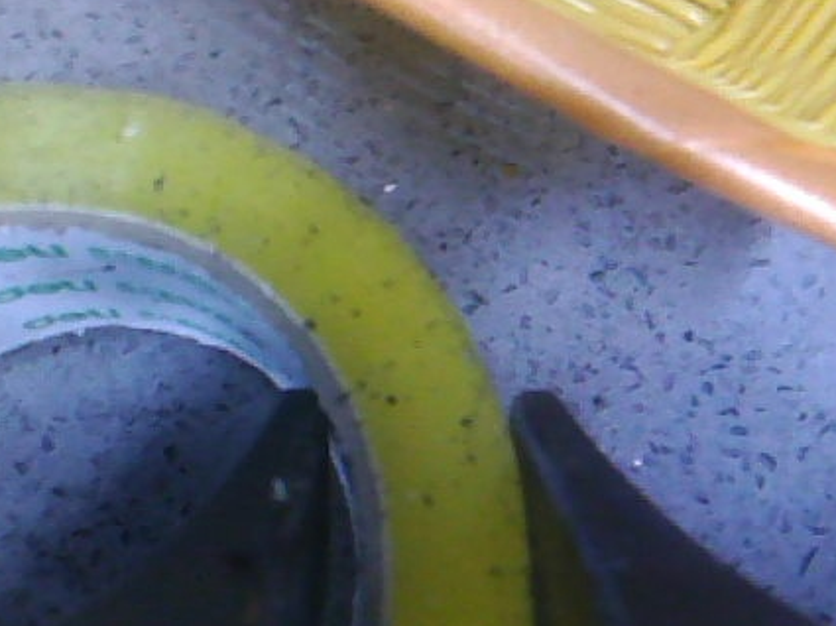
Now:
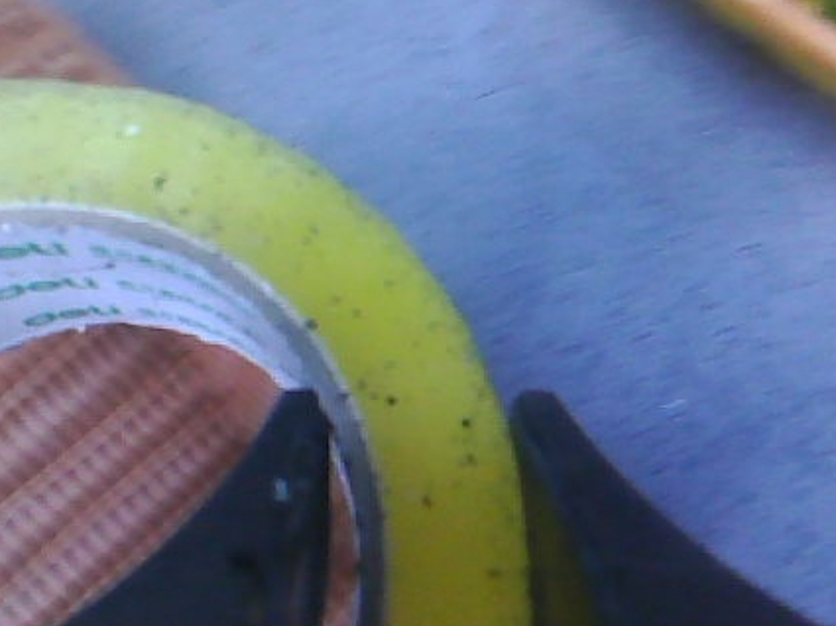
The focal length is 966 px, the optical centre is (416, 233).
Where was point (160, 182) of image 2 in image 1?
moved
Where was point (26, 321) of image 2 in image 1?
moved
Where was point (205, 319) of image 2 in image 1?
moved
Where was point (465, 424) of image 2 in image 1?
moved
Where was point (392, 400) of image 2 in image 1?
moved
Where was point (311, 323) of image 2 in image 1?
moved
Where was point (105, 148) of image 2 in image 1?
moved
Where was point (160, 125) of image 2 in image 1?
moved
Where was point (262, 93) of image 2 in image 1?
out of view
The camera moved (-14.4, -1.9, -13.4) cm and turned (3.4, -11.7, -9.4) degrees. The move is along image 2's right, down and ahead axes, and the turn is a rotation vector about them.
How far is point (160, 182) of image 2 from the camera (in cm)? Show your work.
Match in image 1: it moved, so can't triangulate
Depth ≈ 11.2 cm
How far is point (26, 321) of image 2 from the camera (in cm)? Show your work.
Match in image 1: it moved, so can't triangulate
Depth ≈ 14.1 cm
